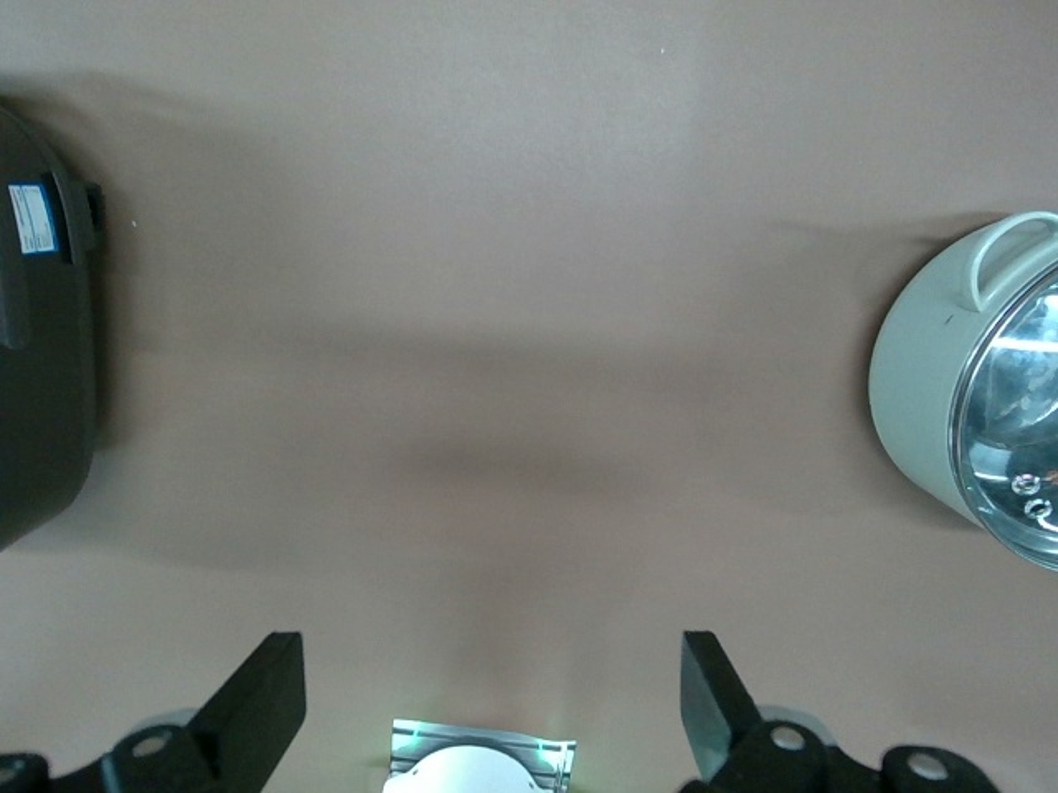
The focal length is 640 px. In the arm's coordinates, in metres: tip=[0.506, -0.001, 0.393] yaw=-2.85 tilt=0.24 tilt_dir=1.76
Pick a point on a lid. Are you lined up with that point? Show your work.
Lid: pixel (1000, 486)
Spot straight below the gripper: (531, 323)
Error right in the image ≈ 0.336 m
Error up in the image ≈ -0.100 m
Image right, in the arm's axes = (cos(yaw), sin(yaw)) = (cos(-2.85), sin(-2.85)) = (-0.958, -0.287)
Image up, in the arm's axes = (-sin(yaw), cos(yaw)) = (0.287, -0.958)
Move = error right * image right + error up * image up = 0.336 * (-0.958, -0.287) + (-0.100) * (0.287, -0.958) = (-0.351, -0.001) m
Goal = tip + move = (0.506, -0.001) + (-0.351, -0.001) = (0.155, -0.002) m
Distance to move = sqrt((-0.351)^2 + (-0.001)^2) = 0.351 m
Lined up (within 0.02 m)? 0.351 >= 0.02, so no
